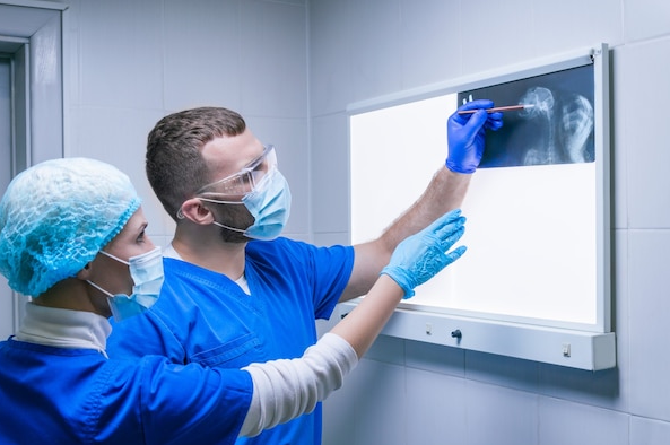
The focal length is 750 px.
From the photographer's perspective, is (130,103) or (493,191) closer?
(493,191)

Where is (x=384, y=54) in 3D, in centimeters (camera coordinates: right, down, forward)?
(14, -46, 207)

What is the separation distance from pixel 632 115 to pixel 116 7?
1.45m

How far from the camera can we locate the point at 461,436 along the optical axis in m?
1.78

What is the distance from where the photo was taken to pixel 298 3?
241cm

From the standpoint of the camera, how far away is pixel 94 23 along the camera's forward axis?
2.12m

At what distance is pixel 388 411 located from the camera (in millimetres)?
2034

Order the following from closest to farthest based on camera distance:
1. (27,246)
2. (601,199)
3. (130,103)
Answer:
(27,246)
(601,199)
(130,103)

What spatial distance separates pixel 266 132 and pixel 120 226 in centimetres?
130

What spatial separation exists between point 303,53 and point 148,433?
5.30ft

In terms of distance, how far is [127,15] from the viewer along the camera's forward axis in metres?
2.16

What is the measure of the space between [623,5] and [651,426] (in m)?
0.78

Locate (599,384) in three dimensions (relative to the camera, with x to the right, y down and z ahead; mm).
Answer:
(513, 314, 1466)

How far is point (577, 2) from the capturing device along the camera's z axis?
1.50m

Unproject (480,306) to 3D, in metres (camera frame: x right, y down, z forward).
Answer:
(0.32, 0.19, 1.68)

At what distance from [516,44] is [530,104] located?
0.18 meters

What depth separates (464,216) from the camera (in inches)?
67.0

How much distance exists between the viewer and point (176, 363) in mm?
1357

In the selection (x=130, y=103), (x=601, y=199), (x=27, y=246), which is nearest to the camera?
(x=27, y=246)

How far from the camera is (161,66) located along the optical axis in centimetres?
220

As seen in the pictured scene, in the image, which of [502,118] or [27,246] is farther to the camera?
[502,118]

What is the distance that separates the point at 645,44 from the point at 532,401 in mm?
752

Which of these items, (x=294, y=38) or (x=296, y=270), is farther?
(x=294, y=38)
